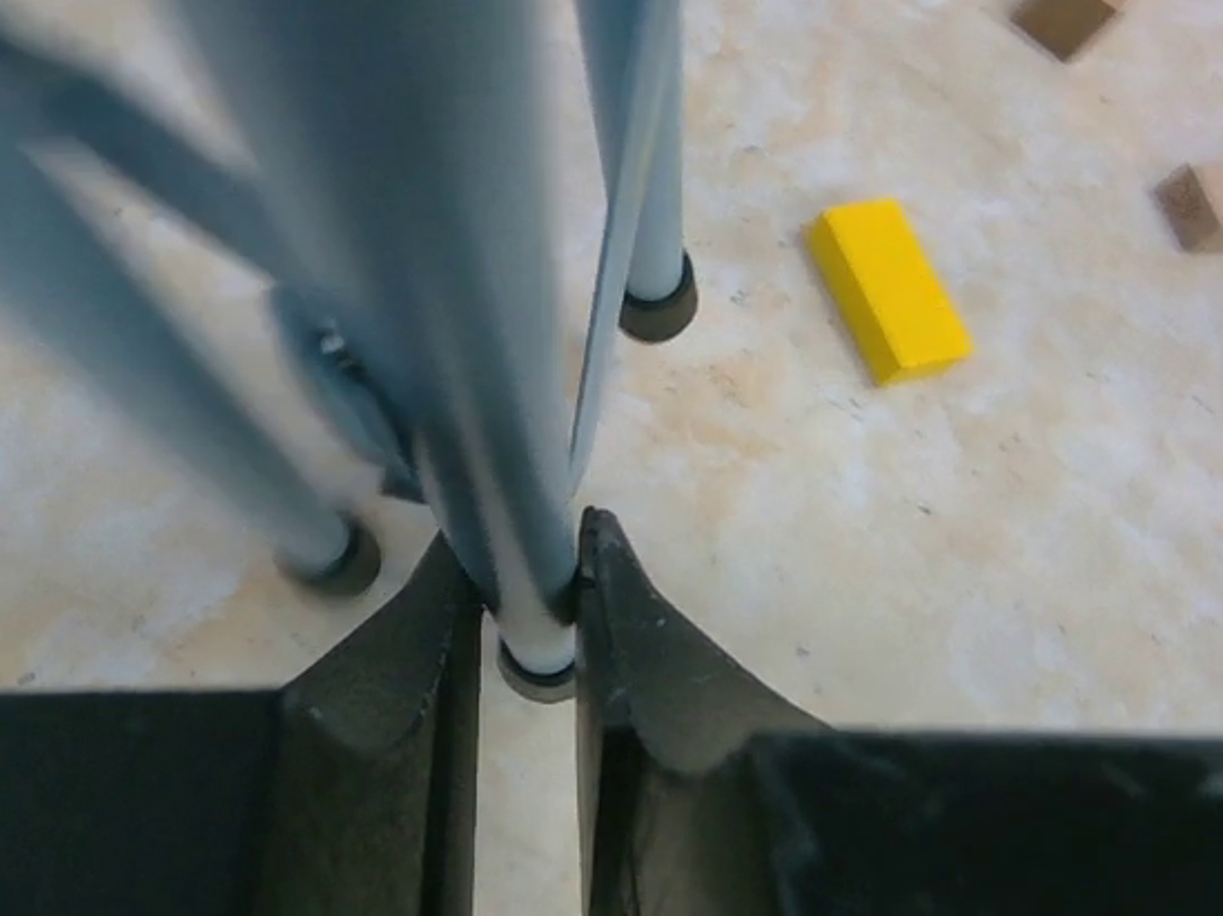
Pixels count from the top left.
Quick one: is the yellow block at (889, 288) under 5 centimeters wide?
Yes.
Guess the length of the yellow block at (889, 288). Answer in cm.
5.2
